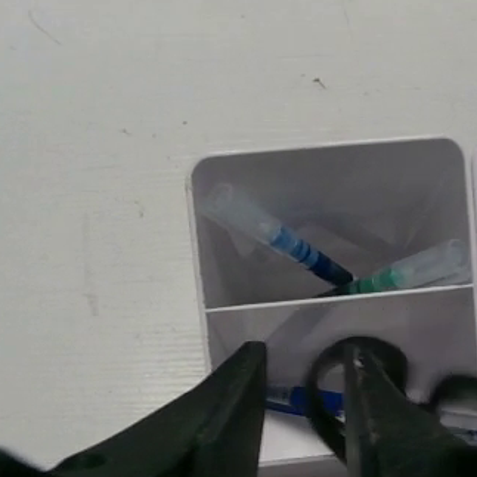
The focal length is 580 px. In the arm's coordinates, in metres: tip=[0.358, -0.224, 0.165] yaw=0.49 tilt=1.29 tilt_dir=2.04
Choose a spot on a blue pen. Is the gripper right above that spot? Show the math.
Blue pen: pixel (291, 402)
Where the gripper would land: (296, 445)
Error right in the image: about -0.002 m
Error up in the image: about 0.017 m
Image right, in the arm's axes = (cos(yaw), sin(yaw)) = (cos(0.49), sin(0.49)) = (0.882, 0.471)
Image up, in the arm's axes = (-sin(yaw), cos(yaw)) = (-0.471, 0.882)
Move = error right * image right + error up * image up = -0.002 * (0.882, 0.471) + 0.017 * (-0.471, 0.882) = (-0.010, 0.014) m
Goal = tip + move = (0.358, -0.224) + (-0.010, 0.014) = (0.348, -0.210) m
Length of the move = sqrt((-0.010)^2 + 0.014^2) = 0.017 m
Lined up (within 0.02 m)? 0.017 < 0.02, so yes
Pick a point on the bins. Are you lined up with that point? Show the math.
Bins: pixel (335, 151)
Where the gripper would land: (296, 445)
Error right in the image: about 0.010 m
Error up in the image: about 0.078 m
Image right, in the arm's axes = (cos(yaw), sin(yaw)) = (cos(0.49), sin(0.49)) = (0.882, 0.471)
Image up, in the arm's axes = (-sin(yaw), cos(yaw)) = (-0.471, 0.882)
Move = error right * image right + error up * image up = 0.010 * (0.882, 0.471) + 0.078 * (-0.471, 0.882) = (-0.028, 0.074) m
Goal = tip + move = (0.358, -0.224) + (-0.028, 0.074) = (0.330, -0.150) m
Length of the move = sqrt((-0.028)^2 + 0.074^2) = 0.079 m
Lined up (within 0.02 m)? 0.079 >= 0.02, so no
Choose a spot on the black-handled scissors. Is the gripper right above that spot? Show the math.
Black-handled scissors: pixel (476, 402)
Where the gripper would land: (296, 445)
Error right in the image: about 0.061 m
Error up in the image: about 0.000 m
Image right, in the arm's axes = (cos(yaw), sin(yaw)) = (cos(0.49), sin(0.49)) = (0.882, 0.471)
Image up, in the arm's axes = (-sin(yaw), cos(yaw)) = (-0.471, 0.882)
Move = error right * image right + error up * image up = 0.061 * (0.882, 0.471) + 0.000 * (-0.471, 0.882) = (0.054, 0.029) m
Goal = tip + move = (0.358, -0.224) + (0.054, 0.029) = (0.412, -0.195) m
Length of the move = sqrt(0.054^2 + 0.029^2) = 0.061 m
Lined up (within 0.02 m)? 0.061 >= 0.02, so no
